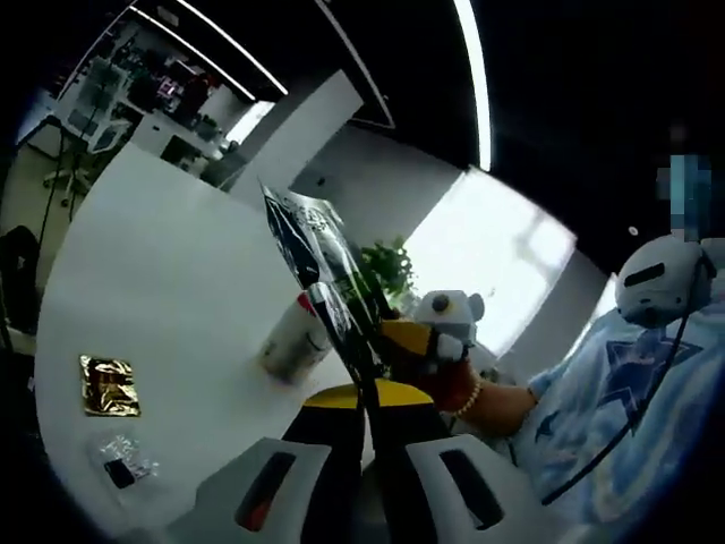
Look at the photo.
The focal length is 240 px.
the point at column 543, row 127 camera range (feet) = 5
the point at column 414, row 249 behind the point at column 407, row 304 (depth) (feet) = 5
depth of the point at column 244, row 196 (feet) = 9
foreground pick, the point at column 331, row 146 vs the point at column 245, row 192 = point at column 245, row 192
lens-to-point at column 570, row 228 distance (feet) = 7
